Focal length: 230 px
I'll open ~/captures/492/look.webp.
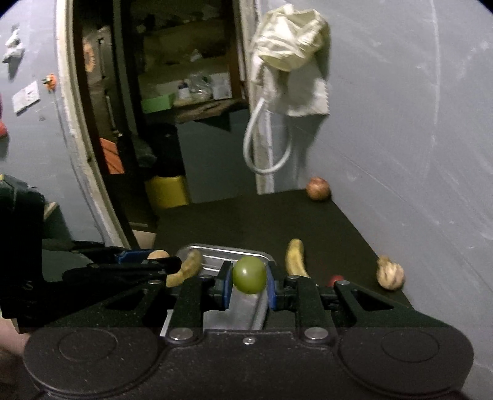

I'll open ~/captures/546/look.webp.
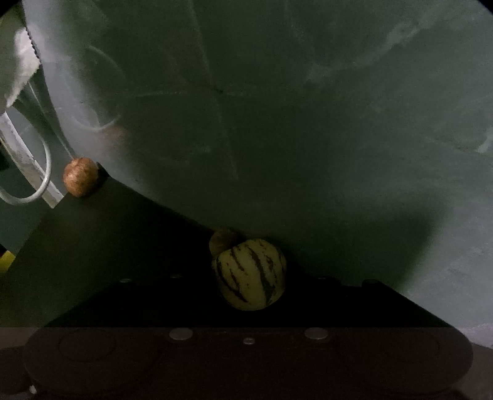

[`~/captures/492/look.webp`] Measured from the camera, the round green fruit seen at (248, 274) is 137 millimeters away.
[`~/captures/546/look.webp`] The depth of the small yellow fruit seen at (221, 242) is 186 millimeters.
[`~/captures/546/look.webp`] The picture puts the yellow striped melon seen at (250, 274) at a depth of 125 millimeters.
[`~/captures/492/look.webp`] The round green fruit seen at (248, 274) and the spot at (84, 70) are 1070 millimeters apart.
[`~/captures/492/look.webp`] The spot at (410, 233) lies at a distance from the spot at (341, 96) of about 336 millimeters.
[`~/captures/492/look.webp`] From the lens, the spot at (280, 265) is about 436 millimeters away.
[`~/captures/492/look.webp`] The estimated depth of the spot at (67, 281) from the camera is 104 millimeters.
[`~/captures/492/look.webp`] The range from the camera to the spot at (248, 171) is 1328 millimeters.
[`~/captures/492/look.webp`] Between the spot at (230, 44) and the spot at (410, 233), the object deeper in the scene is the spot at (230, 44).
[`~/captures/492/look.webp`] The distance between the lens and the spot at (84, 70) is 642 millimeters.
